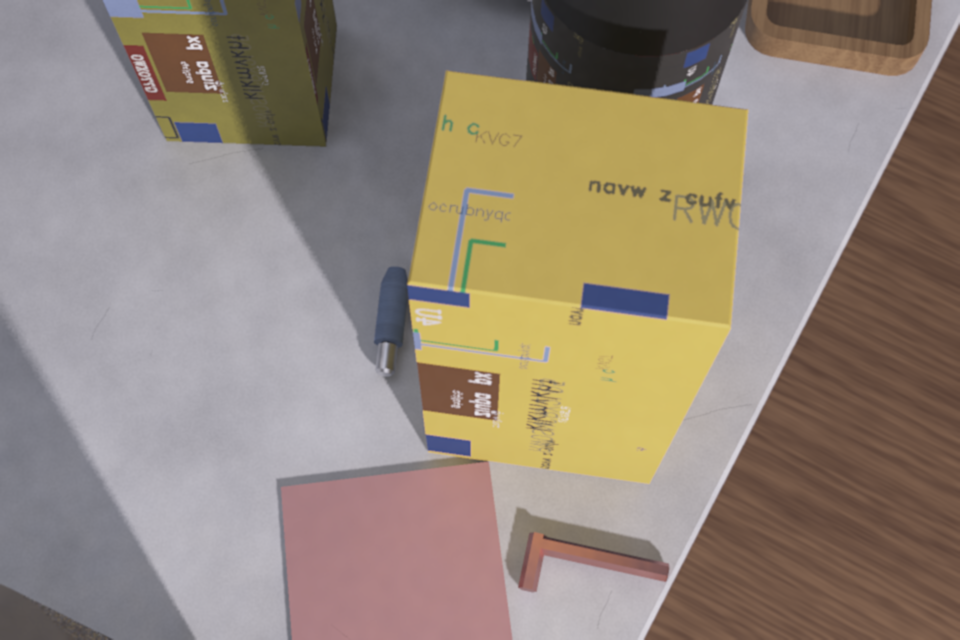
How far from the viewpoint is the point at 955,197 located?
5.050ft

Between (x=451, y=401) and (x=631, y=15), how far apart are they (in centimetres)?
15.0

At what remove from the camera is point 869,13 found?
61.5 centimetres

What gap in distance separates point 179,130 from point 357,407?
15.2 cm

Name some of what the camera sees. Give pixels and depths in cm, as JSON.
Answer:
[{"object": "box", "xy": [572, 271], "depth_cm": 37.1}]

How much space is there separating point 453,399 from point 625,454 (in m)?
0.077

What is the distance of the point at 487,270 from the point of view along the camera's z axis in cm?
37.1

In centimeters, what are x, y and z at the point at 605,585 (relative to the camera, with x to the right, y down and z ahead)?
(5.1, 10.7, 52.0)

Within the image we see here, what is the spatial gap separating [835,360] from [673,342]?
1137 mm

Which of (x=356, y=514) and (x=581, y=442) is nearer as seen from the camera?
(x=581, y=442)

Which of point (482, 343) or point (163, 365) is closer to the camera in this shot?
point (482, 343)

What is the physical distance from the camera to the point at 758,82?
1.985 feet

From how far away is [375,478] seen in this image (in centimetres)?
53.3

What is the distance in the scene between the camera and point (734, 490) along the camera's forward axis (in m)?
1.409

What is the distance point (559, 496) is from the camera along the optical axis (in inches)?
20.99

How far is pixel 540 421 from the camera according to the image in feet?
1.558

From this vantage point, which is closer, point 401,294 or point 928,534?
point 401,294

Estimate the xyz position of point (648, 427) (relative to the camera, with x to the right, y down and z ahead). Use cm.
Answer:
(6.0, 3.8, 46.3)
